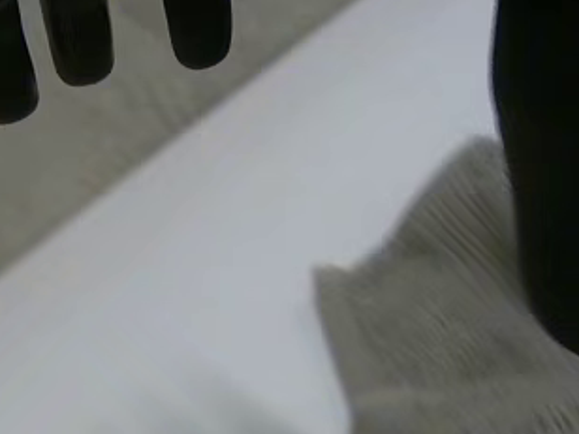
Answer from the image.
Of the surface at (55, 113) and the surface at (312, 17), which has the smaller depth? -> the surface at (55, 113)
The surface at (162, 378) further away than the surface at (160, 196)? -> no
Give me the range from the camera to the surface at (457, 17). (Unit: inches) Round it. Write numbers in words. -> twenty-three inches
